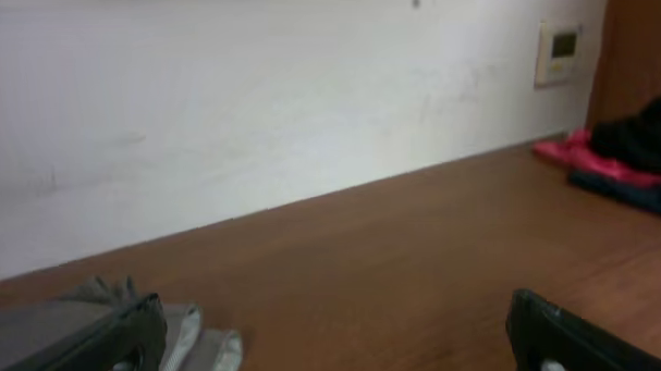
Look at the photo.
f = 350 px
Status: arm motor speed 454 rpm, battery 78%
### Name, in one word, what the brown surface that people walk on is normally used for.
flooring

### What's the camera depth reading for the white wall near (261,108) (inches)? Number only.
23.6

### Tell me how far into the scene the point at (594,246) sits, measured from the camera. Use inches. Number only.
17.8

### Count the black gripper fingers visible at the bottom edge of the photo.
two

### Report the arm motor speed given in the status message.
454 rpm

### Depth order question: does the point at (183,89) come after the point at (529,164) going away from the camera?
No

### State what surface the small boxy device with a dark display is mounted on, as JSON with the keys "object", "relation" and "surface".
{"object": "boxy device with dark display", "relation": "on", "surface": "white wall"}

### The point at (197,121) — depth (inches)? Number only.
22.3

